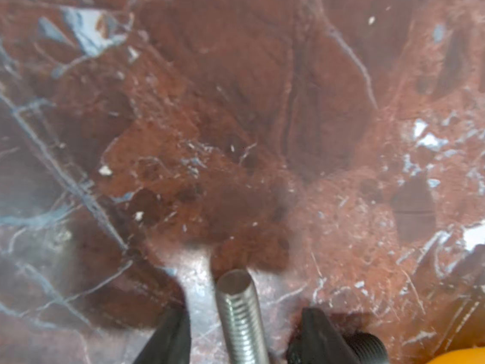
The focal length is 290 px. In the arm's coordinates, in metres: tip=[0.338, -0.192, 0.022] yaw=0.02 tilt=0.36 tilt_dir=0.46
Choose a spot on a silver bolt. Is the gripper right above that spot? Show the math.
Silver bolt: at (236, 298)
Spot straight below the gripper: (245, 324)
Error right in the image ≈ -0.003 m
Error up in the image ≈ 0.012 m
Image right, in the arm's axes = (cos(yaw), sin(yaw)) = (cos(0.02), sin(0.02)) = (1.000, 0.020)
Image up, in the arm's axes = (-sin(yaw), cos(yaw)) = (-0.020, 1.000)
Move = error right × image right + error up × image up = -0.003 × (1.000, 0.020) + 0.012 × (-0.020, 1.000) = (-0.003, 0.012) m
Goal = tip + move = (0.338, -0.192) + (-0.003, 0.012) = (0.335, -0.180) m
Distance to move = √((-0.003)² + 0.012²) = 0.012 m
Lined up (within 0.02 m)? 0.012 < 0.02, so yes
